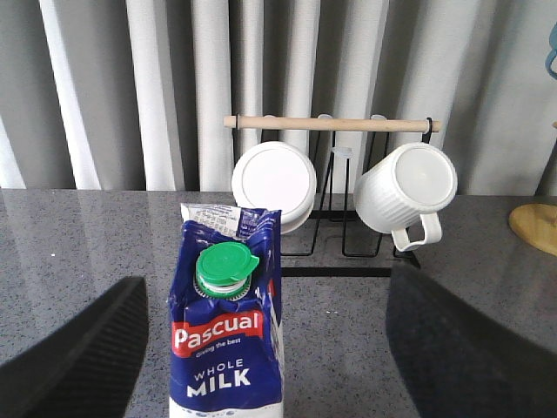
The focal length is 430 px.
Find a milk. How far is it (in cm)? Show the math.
Location: (228, 340)
Edge pixels: (169, 310), (281, 310)
Span in pixels = 281 − 169 = 112 px
Physical span ≈ 6.1 cm
Depth = focal length × physical span ÷ span in pixels = 430 × 6.1 ÷ 112 = 23.4 cm
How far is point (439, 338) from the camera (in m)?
0.084
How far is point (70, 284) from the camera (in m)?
0.483
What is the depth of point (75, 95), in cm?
57.4
